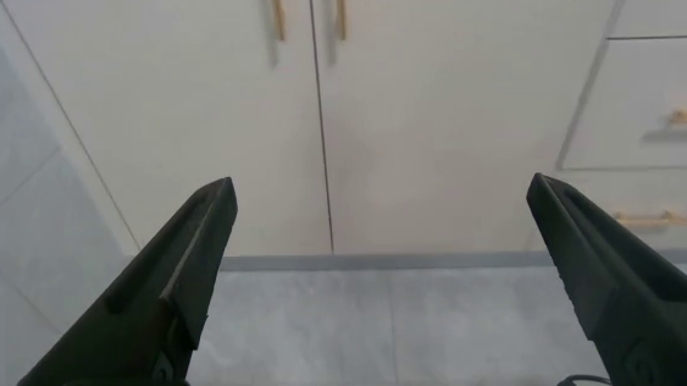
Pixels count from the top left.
Q: How far away does the spot at pixel [3, 297] sit from the point where this was shot? Tell me briefly.
A: Approximately 57.4cm.
Q: Please estimate how far the spot at pixel [167, 88] lies from the spot at pixel [270, 81]. Tell me briefly.
A: My estimate is 15.4cm.
Q: distance from the spot at pixel [627, 122] to the spot at pixel [221, 81]? Tell me briefly.
A: Approximately 63.3cm.
Q: How far back from the lens is the spot at pixel [0, 274]? Tell me briefly.
A: 57.3cm.
Q: what's the real distance the spot at pixel [3, 297] to the spot at pixel [61, 175]
Tell me briefly.
A: ~20.7cm
Q: does the camera sit more than 92cm from the spot at pixel [221, 81]
A: no
Q: I'd like the distance from the camera to the spot at pixel [167, 88]. Tell me briefly.
A: Estimated at 59.8cm.
